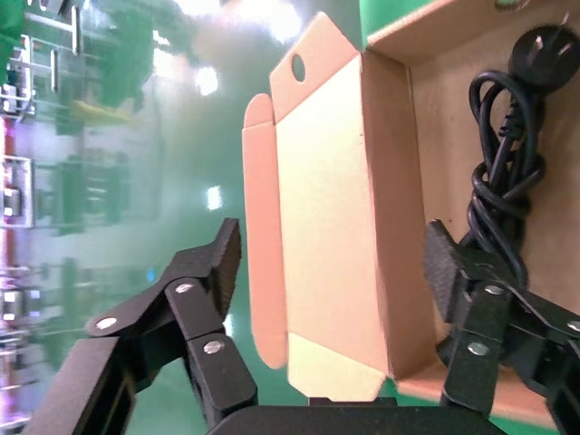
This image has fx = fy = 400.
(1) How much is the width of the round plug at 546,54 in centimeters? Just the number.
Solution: 3.7
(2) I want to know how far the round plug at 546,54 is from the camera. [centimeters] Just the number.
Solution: 21.8
